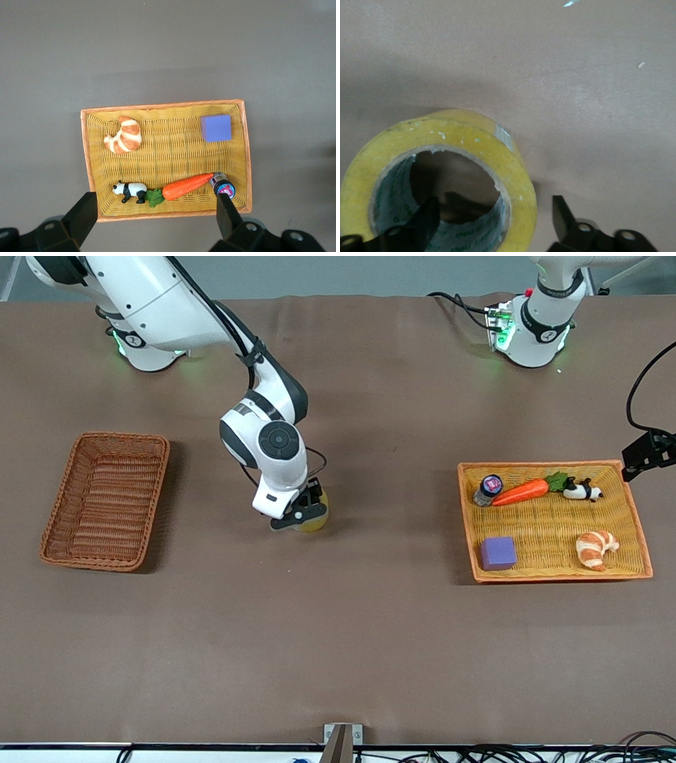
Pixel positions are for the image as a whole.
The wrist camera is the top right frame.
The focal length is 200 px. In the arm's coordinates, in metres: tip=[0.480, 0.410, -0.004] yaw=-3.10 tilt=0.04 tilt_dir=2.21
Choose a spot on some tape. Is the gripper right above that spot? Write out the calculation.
Tape: at (445, 142)
Spot straight below the gripper: (495, 201)
Error right in the picture ≈ -0.024 m
Error up in the picture ≈ 0.060 m
Picture right, in the arm's axes = (cos(yaw), sin(yaw)) = (cos(-3.10), sin(-3.10)) = (-0.999, -0.042)
Picture up, in the arm's axes = (-sin(yaw), cos(yaw)) = (0.042, -0.999)
Move = error right · picture right + error up · picture up = -0.024 · (-0.999, -0.042) + 0.060 · (0.042, -0.999) = (0.026, -0.059) m
Target = tip + move = (0.480, 0.410) + (0.026, -0.059) = (0.506, 0.351) m
Distance to move = √(0.026² + (-0.059)²) = 0.064 m
Lined up (within 0.02 m)? 0.064 ≥ 0.02, so no
